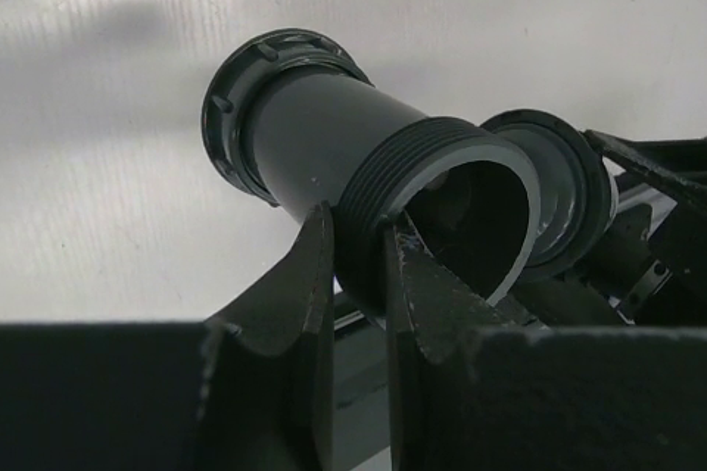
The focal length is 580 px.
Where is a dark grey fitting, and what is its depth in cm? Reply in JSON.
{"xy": [301, 133], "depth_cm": 16.2}
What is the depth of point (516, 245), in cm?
16.3
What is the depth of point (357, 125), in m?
0.150
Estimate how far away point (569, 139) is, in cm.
23.0
